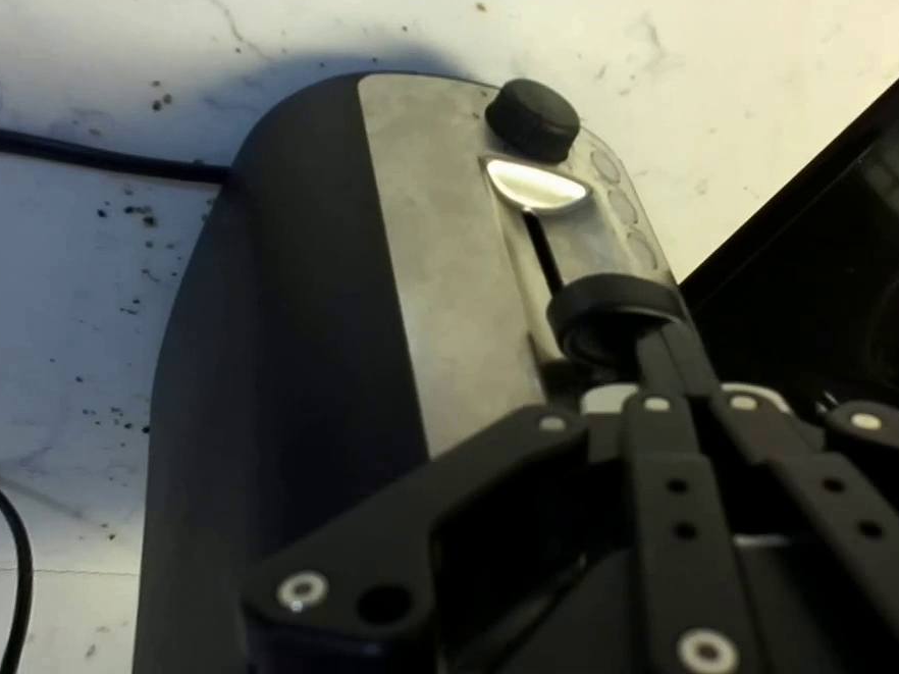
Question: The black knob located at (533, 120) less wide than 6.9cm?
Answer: yes

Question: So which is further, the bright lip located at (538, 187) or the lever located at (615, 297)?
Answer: It's the bright lip.

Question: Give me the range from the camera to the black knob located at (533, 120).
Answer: 22.4cm from the camera.

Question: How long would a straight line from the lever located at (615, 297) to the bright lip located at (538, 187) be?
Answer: approx 5.9cm

